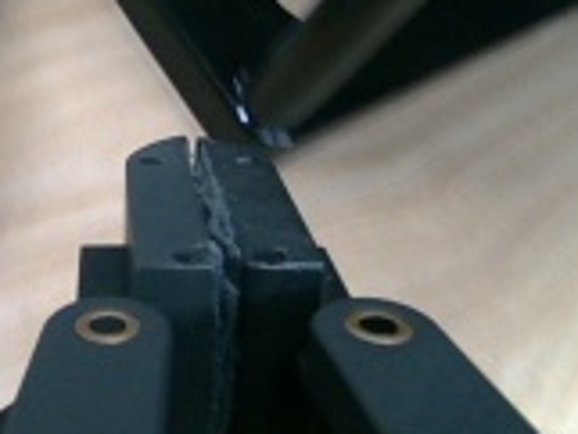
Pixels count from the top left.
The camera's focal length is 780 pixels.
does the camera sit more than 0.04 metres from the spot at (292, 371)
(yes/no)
yes
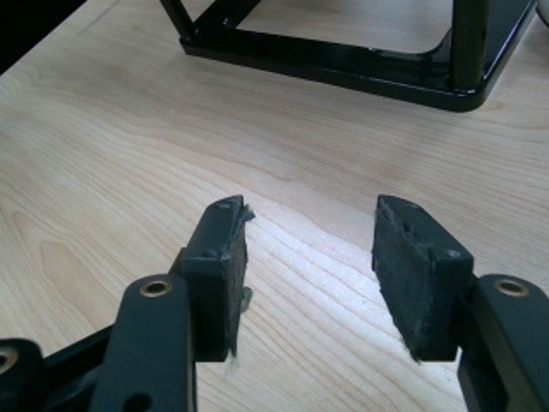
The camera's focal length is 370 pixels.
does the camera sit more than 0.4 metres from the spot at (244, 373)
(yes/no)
no
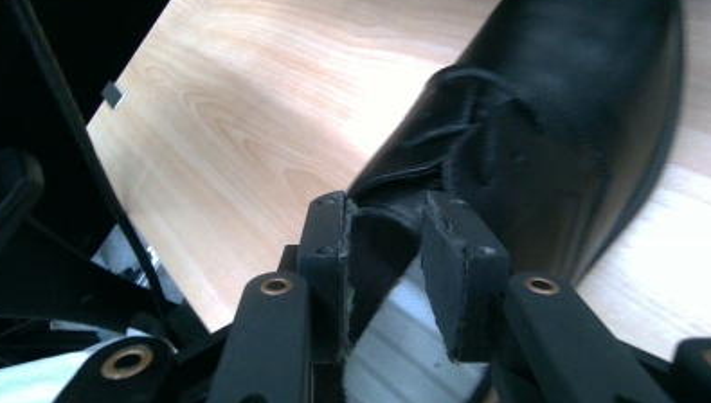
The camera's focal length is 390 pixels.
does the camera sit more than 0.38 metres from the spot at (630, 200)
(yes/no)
no
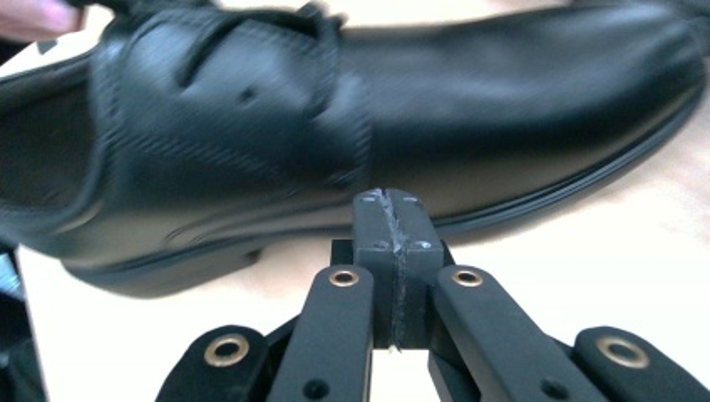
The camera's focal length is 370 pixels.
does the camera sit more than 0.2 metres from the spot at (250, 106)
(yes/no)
no
